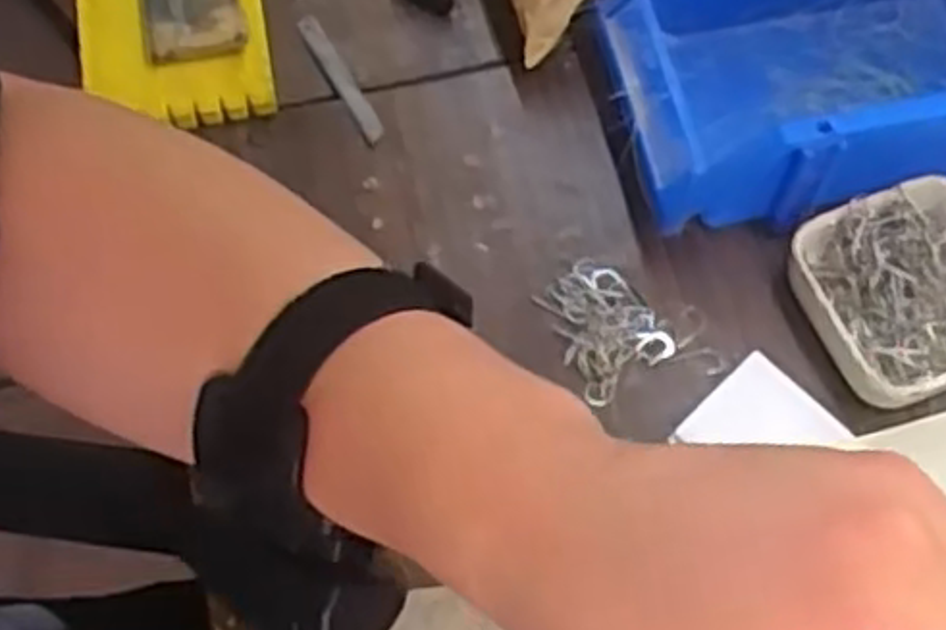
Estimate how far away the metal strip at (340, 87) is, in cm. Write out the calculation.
Edges: (300, 18), (380, 141)
Actual size ≈ 6.7 cm
Size in the image = √((380 − 300)² + (141 − 18)²) = 147 px
Focal length ≈ 1200 px
Depth = focal length × actual size / size in the image = 1200 × 6.7 / 147 = 54.7 cm
